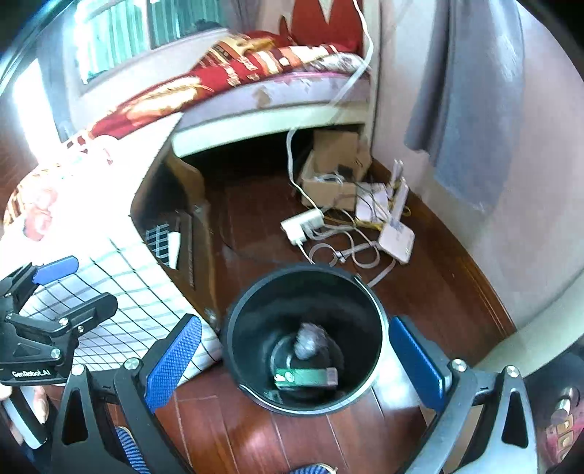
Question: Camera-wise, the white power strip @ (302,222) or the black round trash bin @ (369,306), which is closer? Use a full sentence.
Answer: Of the white power strip @ (302,222) and the black round trash bin @ (369,306), the one in front from the camera's view is the black round trash bin.

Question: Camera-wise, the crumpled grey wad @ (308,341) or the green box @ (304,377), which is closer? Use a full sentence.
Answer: Of the crumpled grey wad @ (308,341) and the green box @ (304,377), the one in front from the camera's view is the green box.

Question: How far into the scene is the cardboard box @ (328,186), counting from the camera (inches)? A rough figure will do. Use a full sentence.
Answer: Measured from the camera, the cardboard box @ (328,186) is 30 inches away.

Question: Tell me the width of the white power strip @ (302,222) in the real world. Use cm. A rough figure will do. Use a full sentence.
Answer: The width of the white power strip @ (302,222) is 8 centimetres.

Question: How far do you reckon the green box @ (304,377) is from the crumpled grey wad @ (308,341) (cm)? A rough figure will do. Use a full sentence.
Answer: The crumpled grey wad @ (308,341) lies at a distance from the green box @ (304,377) of about 9 centimetres.

